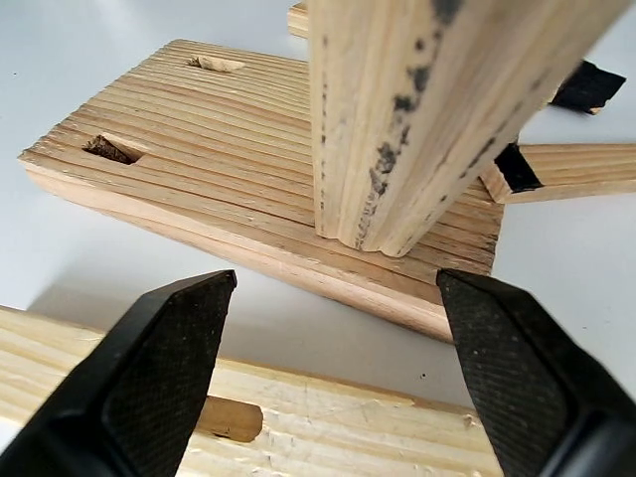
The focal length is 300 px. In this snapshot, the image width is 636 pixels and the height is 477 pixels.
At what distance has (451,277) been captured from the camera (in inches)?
3.40

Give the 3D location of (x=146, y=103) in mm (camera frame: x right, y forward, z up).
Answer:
(-106, 176, 90)

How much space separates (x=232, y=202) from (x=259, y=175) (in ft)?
0.066

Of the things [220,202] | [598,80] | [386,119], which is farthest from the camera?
[598,80]

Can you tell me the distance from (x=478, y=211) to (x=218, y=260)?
12.6cm

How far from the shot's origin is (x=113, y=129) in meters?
0.163

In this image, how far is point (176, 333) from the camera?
0.215ft

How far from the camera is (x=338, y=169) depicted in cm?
8.7

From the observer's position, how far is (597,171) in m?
0.169

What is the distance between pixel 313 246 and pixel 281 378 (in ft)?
0.168

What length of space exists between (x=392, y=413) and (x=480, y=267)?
0.221 feet

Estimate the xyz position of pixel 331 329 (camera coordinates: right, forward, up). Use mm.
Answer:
(2, 132, -31)

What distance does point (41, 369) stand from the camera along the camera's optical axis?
0.106m

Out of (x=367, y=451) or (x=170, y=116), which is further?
(x=170, y=116)

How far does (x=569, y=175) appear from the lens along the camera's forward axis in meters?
0.164

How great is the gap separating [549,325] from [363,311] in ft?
0.265

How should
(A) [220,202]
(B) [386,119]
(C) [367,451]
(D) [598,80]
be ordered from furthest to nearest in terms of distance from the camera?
(D) [598,80] → (A) [220,202] → (C) [367,451] → (B) [386,119]

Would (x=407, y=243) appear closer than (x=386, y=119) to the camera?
No

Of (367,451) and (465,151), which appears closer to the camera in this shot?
(465,151)

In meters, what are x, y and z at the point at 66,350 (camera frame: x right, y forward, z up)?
(-0.094, 0.108, -0.033)

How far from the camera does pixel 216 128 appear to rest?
16.4 centimetres

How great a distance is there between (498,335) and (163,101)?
205mm

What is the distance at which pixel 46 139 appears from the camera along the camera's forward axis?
160 millimetres
